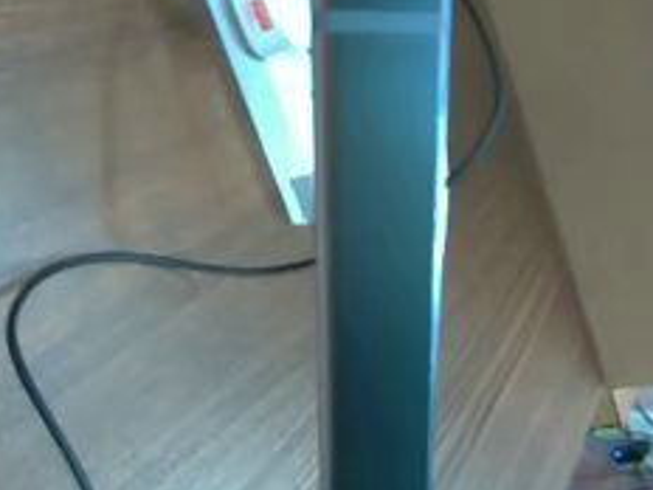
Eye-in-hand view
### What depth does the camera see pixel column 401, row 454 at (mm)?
64 millimetres

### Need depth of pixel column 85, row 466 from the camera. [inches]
15.5 inches

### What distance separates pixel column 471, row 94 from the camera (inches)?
31.2 inches

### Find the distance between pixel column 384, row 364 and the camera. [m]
0.061 metres

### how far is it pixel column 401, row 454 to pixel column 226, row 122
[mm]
458 millimetres

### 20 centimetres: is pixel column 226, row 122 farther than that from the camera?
yep

